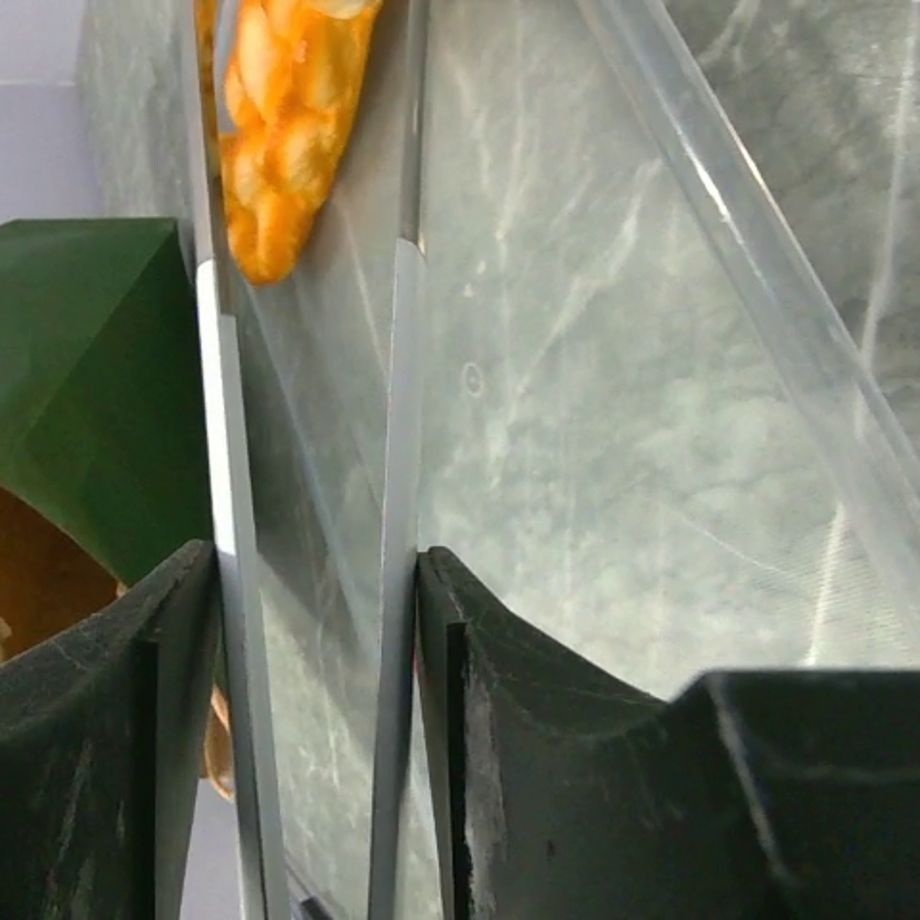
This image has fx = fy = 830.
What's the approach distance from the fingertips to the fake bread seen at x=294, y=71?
0.17 meters

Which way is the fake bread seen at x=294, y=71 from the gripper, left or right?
left

